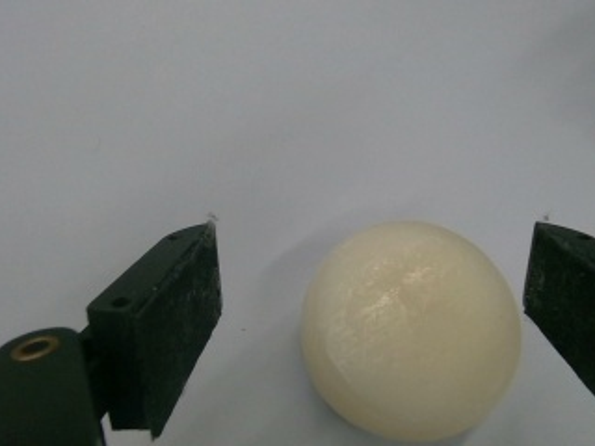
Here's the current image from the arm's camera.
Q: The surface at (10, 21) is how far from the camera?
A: approximately 9.5 in
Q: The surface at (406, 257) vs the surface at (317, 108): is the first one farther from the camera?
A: no
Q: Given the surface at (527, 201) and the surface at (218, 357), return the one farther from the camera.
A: the surface at (527, 201)
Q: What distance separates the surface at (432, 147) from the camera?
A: approximately 7.5 in
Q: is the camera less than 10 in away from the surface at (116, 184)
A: yes
